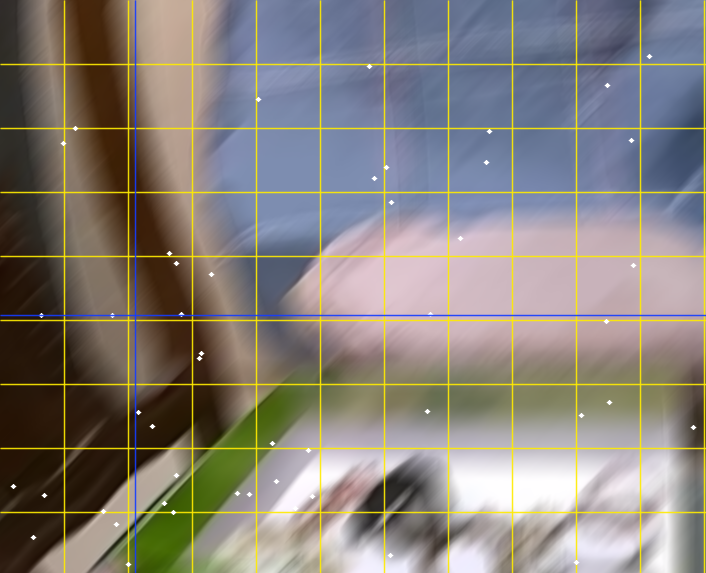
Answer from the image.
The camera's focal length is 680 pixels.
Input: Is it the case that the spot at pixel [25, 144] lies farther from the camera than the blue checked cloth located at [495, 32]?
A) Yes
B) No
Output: A)
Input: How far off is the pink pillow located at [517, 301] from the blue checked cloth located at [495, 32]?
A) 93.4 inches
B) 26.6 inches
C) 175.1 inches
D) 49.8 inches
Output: B)
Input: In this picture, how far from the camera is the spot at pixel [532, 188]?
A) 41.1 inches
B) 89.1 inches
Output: A)
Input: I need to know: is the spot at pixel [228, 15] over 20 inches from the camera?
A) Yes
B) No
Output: A)
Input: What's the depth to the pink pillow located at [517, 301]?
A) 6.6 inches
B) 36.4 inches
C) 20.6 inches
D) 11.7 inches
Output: C)
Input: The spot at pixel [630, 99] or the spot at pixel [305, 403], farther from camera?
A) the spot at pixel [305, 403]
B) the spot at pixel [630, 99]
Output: B)
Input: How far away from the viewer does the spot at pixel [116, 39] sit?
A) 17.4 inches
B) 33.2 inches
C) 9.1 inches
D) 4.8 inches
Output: A)
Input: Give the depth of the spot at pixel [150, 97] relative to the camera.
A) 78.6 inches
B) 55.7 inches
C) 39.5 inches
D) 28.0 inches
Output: B)
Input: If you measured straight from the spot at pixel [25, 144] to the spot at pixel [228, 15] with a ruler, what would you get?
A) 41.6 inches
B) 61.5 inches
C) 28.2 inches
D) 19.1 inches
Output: D)
